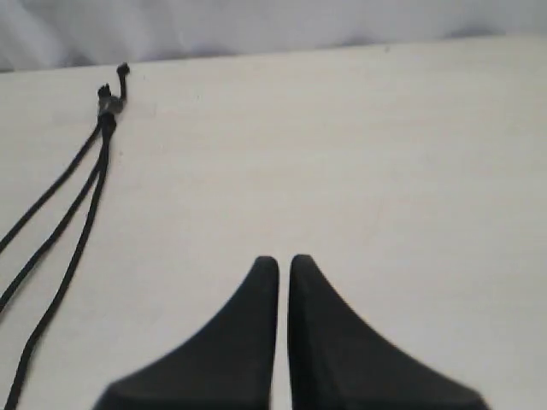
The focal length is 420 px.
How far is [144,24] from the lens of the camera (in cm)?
59.3

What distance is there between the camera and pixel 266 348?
0.229ft

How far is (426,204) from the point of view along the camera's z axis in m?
0.423

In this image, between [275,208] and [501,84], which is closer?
[275,208]

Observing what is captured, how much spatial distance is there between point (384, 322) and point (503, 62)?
0.409 metres

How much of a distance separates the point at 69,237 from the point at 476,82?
51.5 cm

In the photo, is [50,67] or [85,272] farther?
[50,67]

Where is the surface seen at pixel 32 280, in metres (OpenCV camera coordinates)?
(-0.233, 0.089, 0.411)

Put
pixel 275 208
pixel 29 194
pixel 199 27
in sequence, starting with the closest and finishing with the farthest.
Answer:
1. pixel 275 208
2. pixel 29 194
3. pixel 199 27

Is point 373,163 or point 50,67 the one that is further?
point 50,67

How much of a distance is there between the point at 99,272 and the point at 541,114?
51.3 cm

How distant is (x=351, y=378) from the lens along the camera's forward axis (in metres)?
0.059

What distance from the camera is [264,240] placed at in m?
0.414

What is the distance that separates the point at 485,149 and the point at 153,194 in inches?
14.46

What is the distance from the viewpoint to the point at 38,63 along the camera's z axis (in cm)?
64.4

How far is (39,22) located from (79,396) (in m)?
0.500

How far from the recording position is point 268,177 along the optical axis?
0.466 metres

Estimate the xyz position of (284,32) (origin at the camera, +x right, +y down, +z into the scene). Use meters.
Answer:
(0.017, -0.222, 0.603)

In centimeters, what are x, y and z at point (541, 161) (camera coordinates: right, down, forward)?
(28.1, -2.8, 44.5)

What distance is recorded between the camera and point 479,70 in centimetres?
55.6

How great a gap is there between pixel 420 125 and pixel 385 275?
0.206 meters

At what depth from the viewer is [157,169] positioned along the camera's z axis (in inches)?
19.27

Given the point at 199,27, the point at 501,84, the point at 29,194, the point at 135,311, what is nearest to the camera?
the point at 135,311
